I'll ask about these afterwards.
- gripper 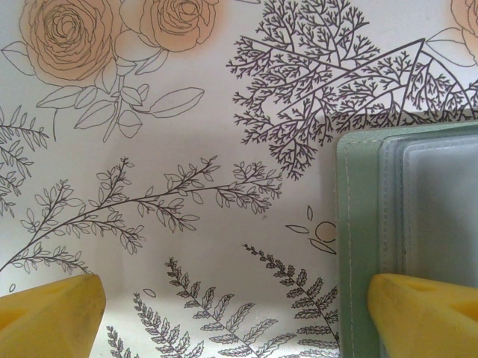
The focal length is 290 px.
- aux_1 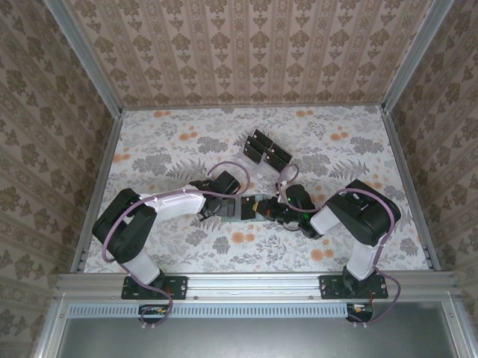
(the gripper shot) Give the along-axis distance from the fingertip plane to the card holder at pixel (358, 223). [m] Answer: 0.009
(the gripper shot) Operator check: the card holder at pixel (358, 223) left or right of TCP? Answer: right
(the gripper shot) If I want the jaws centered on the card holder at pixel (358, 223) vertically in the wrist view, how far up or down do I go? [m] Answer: up 0.018
